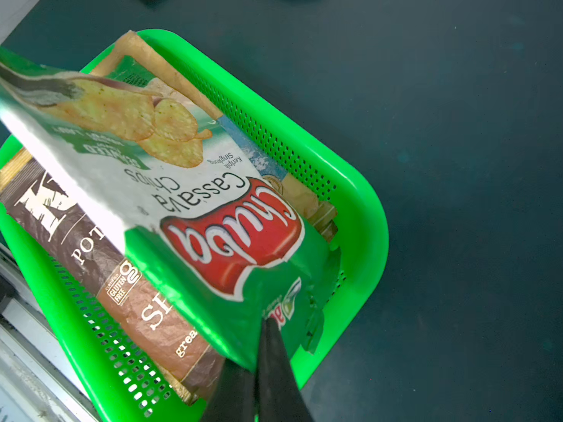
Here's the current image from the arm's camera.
### In this wrist-camera image, is the basket at (x=129, y=392) closer to the camera than the green-white seaweed Cassava Chips bag at (x=157, y=220) or farther from it?
farther

### Tell me if the basket at (x=129, y=392) is up or down from the green-white seaweed Cassava Chips bag at (x=157, y=220) in this photo.
down

### Looking at this photo, which direction (right or left) should the gripper shift to line up with the basket at (x=129, y=392)?
left

### Image-frame direction for moving the green-white seaweed Cassava Chips bag at (x=157, y=220) into line with the gripper: left or right?
right

